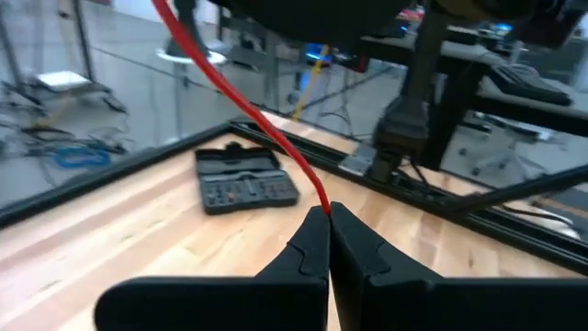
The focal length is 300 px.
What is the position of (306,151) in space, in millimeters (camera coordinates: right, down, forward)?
(22, -39, 681)

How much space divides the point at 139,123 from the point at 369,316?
276.2cm

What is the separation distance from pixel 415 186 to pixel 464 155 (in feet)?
8.486

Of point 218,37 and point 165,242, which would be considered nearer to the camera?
point 165,242

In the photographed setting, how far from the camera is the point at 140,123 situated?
8.061 feet

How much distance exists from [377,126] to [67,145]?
2233 mm

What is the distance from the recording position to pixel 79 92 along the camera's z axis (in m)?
2.472

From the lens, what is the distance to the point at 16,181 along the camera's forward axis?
1.608 m

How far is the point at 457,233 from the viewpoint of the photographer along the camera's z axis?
1.717 ft

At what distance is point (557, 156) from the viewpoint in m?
2.810

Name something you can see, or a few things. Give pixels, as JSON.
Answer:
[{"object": "single red wire", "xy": [319, 188]}]

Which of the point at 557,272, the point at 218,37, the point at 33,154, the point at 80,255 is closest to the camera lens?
the point at 80,255

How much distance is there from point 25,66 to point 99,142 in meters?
1.270

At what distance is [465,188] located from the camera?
0.662 metres

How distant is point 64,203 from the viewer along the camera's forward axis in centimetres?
44.3

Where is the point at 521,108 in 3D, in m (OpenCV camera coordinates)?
(0.619, -0.164, 0.811)

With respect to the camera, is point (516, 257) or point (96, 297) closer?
point (96, 297)

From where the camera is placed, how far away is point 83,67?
2.689m
